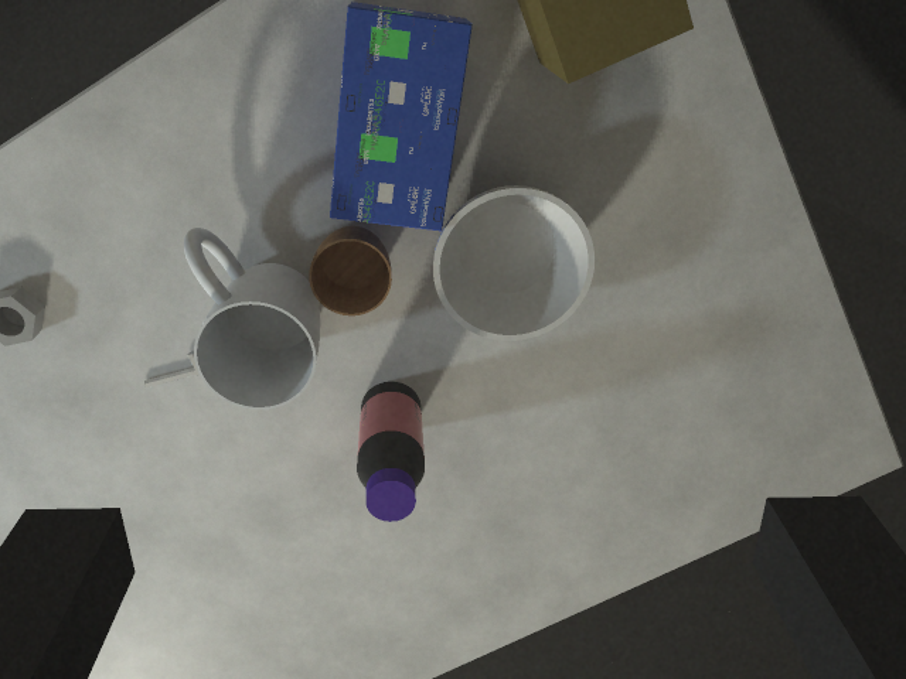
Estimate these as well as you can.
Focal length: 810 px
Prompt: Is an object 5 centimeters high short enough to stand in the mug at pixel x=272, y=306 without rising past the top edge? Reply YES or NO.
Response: YES

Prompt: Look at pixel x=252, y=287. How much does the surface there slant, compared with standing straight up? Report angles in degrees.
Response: approx. 2°

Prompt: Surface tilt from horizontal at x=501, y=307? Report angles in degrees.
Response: approx. 58°

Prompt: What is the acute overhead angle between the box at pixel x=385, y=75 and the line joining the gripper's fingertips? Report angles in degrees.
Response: approx. 81°

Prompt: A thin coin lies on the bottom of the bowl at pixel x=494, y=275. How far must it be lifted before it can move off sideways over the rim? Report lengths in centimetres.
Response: approx. 3 centimeters

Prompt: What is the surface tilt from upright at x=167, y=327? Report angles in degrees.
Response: approx. 90°

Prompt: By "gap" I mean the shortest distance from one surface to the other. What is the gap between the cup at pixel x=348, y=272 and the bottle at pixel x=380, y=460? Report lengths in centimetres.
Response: approx. 7 centimeters

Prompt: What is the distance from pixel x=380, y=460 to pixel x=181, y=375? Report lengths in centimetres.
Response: approx. 16 centimeters

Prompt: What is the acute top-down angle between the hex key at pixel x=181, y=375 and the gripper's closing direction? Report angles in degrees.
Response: approx. 14°

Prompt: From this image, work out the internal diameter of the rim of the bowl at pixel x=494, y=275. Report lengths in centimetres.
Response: approx. 9 centimeters

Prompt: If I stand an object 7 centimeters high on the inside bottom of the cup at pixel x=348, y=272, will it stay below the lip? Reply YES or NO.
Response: NO

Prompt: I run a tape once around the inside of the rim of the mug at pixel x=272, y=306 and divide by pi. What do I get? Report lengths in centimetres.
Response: approx. 7 centimeters

